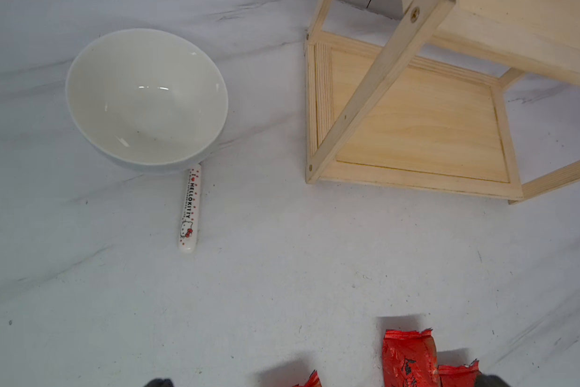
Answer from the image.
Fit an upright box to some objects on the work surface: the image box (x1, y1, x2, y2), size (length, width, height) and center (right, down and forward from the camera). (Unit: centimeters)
1. white bowl: [66, 29, 228, 173], [11.8, 10.1, 6.0], [-12.0, -7.2, 30.4] cm

